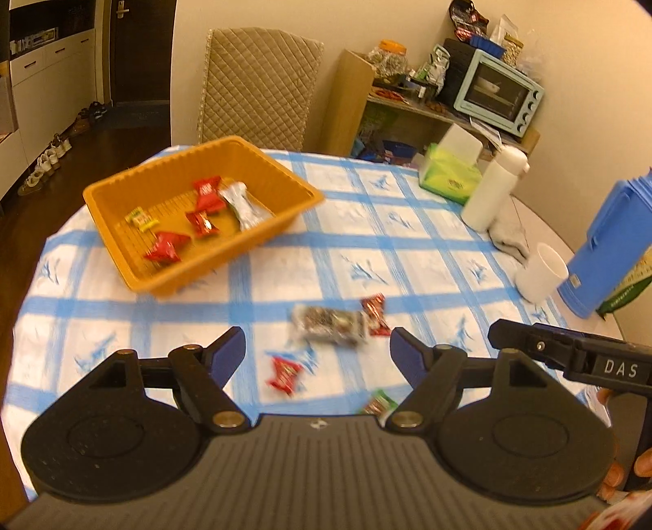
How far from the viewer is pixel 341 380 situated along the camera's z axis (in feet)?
0.990

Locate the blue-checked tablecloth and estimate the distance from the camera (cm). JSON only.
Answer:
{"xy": [408, 261], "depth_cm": 45.4}

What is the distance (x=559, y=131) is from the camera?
946 mm

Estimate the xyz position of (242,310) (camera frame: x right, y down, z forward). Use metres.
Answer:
(-0.086, 0.060, 0.334)

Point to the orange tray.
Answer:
(212, 261)

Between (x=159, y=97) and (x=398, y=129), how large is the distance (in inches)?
92.84

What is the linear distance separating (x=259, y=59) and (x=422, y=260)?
939 millimetres

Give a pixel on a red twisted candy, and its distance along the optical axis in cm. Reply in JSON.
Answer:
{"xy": [375, 315], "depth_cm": 35.4}

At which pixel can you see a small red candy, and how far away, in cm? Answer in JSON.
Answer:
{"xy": [284, 376], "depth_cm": 27.6}

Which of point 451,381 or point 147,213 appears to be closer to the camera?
point 451,381

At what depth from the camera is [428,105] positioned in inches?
40.67

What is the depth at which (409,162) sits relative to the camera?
4.114ft

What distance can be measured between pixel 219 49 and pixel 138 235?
0.868 metres

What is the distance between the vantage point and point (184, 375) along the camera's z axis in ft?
0.252

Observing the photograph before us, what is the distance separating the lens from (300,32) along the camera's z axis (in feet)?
3.310

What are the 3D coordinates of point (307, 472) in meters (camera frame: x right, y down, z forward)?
(-0.002, 0.039, 0.045)

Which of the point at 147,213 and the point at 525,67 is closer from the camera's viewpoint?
the point at 147,213

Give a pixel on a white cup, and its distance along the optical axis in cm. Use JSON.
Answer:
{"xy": [540, 271], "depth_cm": 41.4}

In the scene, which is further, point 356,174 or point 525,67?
point 525,67

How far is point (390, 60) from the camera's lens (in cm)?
99.0

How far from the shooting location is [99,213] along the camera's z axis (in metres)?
0.297

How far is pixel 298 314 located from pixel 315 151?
1290 millimetres

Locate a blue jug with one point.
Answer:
(615, 245)
